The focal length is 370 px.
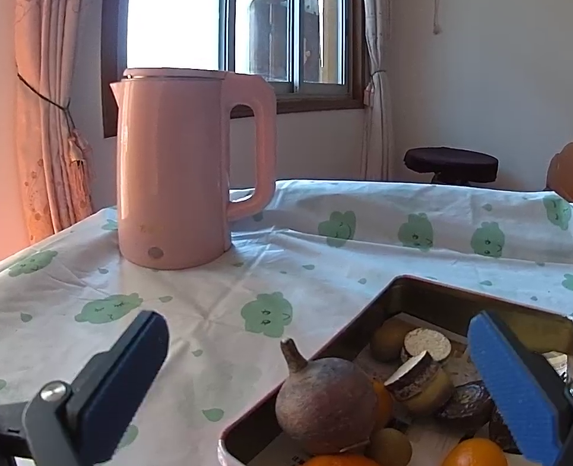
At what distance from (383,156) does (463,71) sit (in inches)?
33.56

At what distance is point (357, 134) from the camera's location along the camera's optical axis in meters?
2.314

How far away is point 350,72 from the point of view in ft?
7.214

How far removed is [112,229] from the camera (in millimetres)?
429

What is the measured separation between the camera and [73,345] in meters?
0.253

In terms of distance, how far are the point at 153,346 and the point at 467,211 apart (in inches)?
16.62

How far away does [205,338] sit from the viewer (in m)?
0.275

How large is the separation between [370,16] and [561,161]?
148.1 cm

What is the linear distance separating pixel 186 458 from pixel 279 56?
1889 mm

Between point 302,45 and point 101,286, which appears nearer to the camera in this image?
point 101,286

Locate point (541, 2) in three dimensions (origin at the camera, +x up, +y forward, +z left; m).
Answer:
(1.534, 1.617, -1.687)

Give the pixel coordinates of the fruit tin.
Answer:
[482, 306]

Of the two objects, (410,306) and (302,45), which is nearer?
(410,306)

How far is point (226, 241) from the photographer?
434mm

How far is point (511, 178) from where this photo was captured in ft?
7.047

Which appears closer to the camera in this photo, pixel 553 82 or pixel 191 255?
pixel 191 255

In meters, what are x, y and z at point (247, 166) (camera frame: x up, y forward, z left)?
(0.284, 1.548, 0.171)

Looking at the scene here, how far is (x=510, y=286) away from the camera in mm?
323
